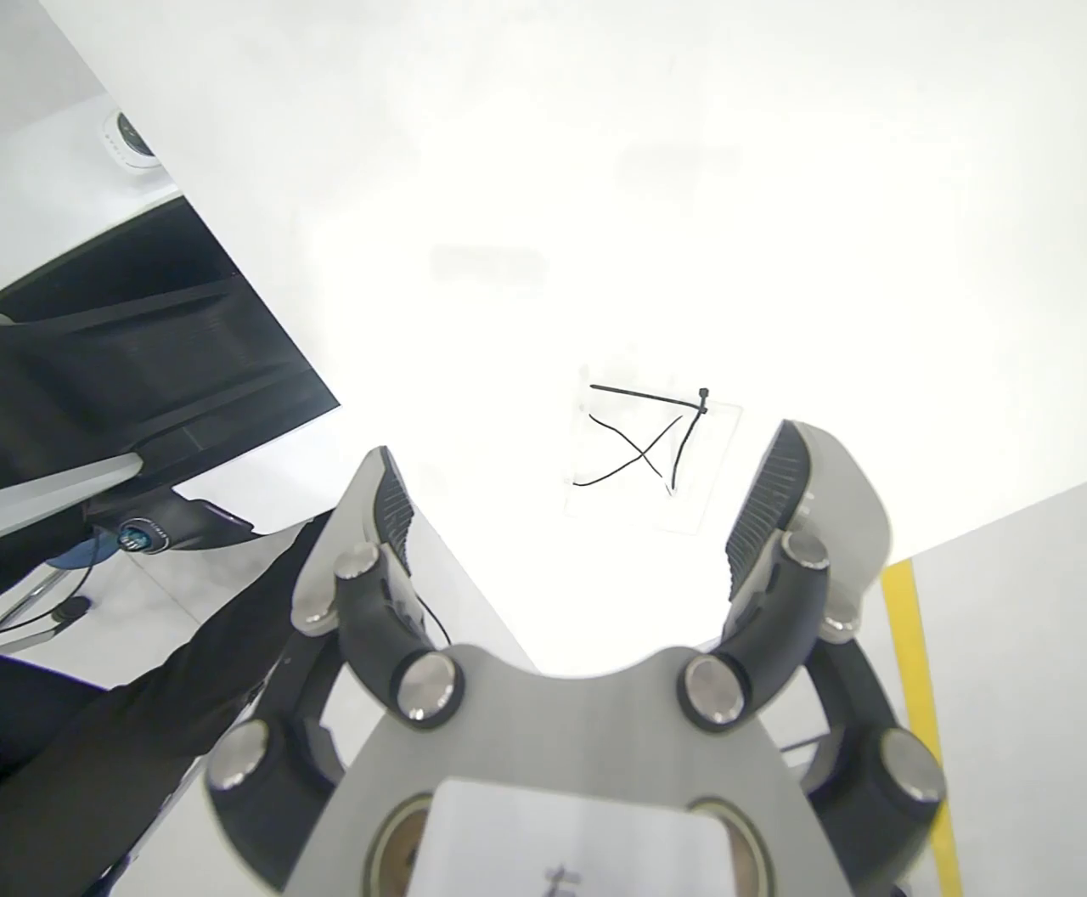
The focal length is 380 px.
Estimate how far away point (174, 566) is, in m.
1.02
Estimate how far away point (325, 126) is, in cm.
20.3
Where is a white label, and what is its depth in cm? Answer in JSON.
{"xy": [488, 839], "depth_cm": 4.3}
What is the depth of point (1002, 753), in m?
1.45
